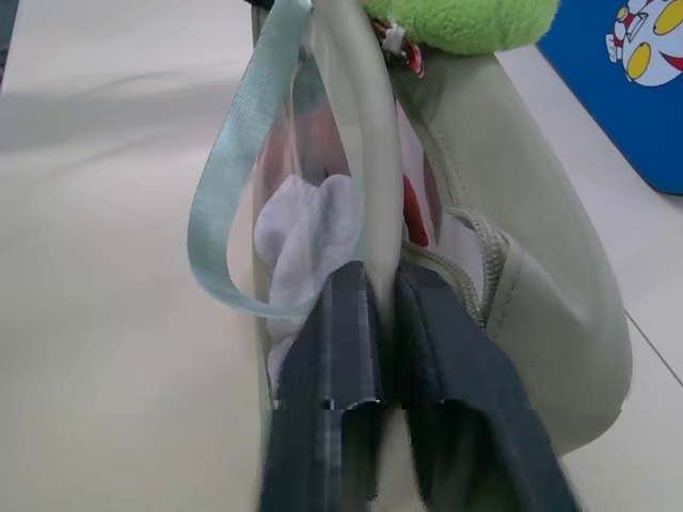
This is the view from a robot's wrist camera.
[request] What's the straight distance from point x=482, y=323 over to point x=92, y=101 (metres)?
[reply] That's roughly 0.360 metres.
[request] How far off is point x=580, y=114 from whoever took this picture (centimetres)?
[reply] 40.1 centimetres from the camera.
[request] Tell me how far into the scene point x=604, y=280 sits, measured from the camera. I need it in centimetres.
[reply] That's 10.0 centimetres.
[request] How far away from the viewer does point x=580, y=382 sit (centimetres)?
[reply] It's about 9.3 centimetres away.
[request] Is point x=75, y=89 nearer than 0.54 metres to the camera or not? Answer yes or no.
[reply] Yes
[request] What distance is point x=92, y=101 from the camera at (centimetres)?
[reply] Roughly 33.4 centimetres from the viewpoint.
